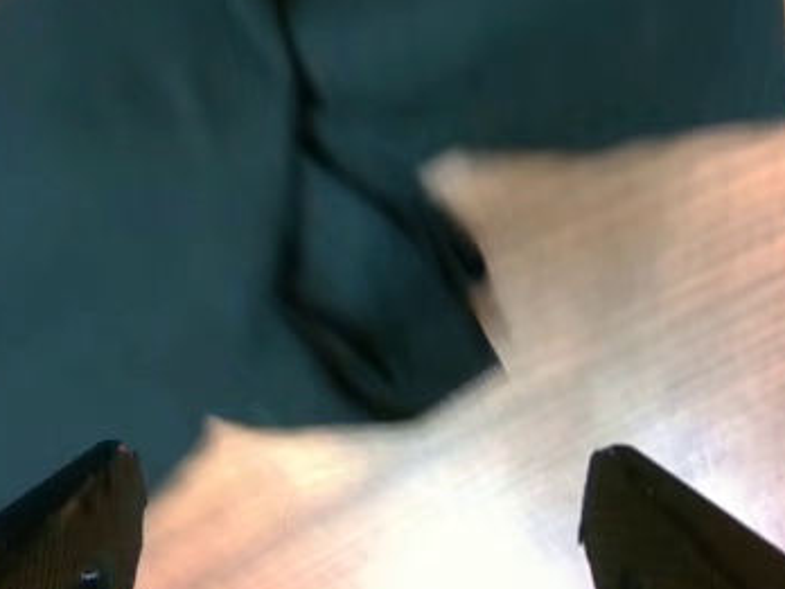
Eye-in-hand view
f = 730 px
### How far forward, along the gripper's axis, is the black garment at pixel (138, 249) from the tips of the jaws? Tell me briefly.
About 15.9 centimetres.

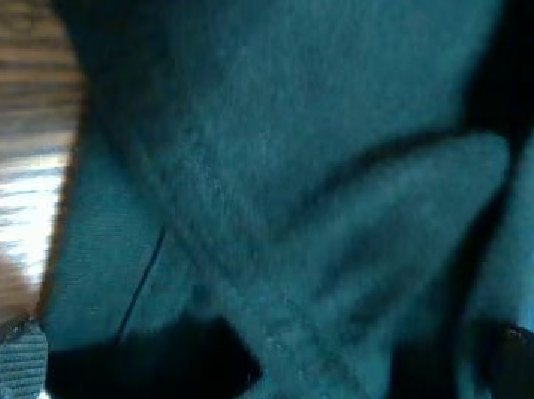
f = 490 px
### How far forward, along the gripper's axis, is the garment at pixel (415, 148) from the tips of the jaws? Tell me briefly.
About 2.1 centimetres.

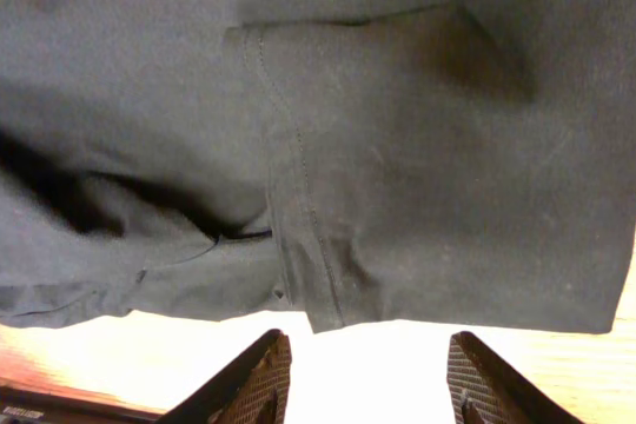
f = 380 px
### How far forward, along the gripper's axis, is the garment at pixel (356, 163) from the tips of the jaws? Tell me briefly.
About 11.9 centimetres.

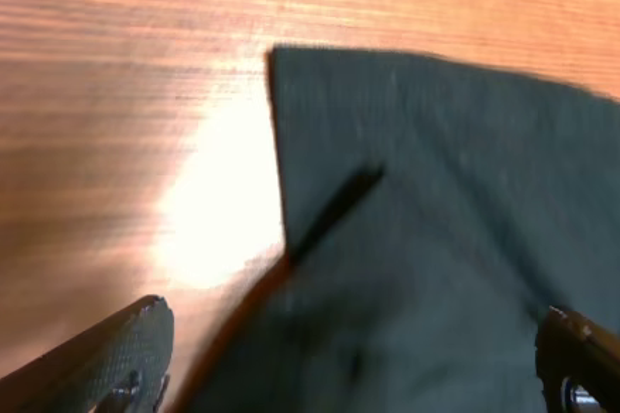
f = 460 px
### How far forward, along the gripper's axis, is the black garment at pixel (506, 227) from the tips of the jaws? Tell me briefly.
About 8.5 centimetres.

